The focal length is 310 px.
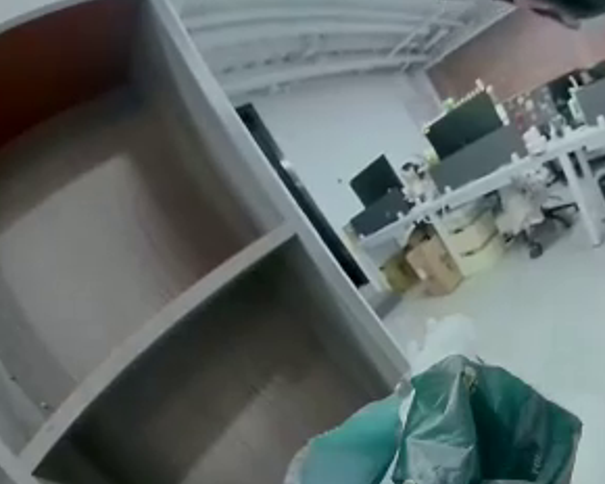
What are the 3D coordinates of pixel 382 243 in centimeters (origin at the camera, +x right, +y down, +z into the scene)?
(88.1, -0.7, 358.6)

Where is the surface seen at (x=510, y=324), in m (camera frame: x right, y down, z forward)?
(1.228, 0.469, 1.582)

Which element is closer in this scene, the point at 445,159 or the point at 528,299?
the point at 528,299

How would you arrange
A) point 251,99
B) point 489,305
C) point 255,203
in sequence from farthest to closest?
point 251,99 → point 489,305 → point 255,203

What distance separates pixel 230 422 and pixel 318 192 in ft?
11.74

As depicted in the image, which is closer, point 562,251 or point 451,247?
point 562,251

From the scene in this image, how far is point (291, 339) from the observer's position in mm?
368

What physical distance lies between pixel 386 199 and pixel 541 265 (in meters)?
1.55

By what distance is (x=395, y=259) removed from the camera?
3499 millimetres

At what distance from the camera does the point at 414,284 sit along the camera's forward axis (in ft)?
10.99

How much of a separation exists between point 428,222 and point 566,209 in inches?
54.52

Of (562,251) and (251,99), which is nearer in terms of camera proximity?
(562,251)

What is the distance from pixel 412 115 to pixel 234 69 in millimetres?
2653

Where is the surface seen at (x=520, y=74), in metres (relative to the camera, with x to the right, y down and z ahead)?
(2.729, -2.616, 3.705)

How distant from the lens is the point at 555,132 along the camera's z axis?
1622 millimetres

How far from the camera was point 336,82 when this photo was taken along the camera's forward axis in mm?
4326

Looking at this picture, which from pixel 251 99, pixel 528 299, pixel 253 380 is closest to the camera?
pixel 253 380

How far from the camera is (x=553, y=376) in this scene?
3.258 feet

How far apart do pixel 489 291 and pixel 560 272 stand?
596mm

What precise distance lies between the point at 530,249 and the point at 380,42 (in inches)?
133.51

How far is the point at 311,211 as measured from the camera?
3.74 m

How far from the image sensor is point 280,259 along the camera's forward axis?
1.057 feet

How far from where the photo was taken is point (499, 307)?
1820 mm
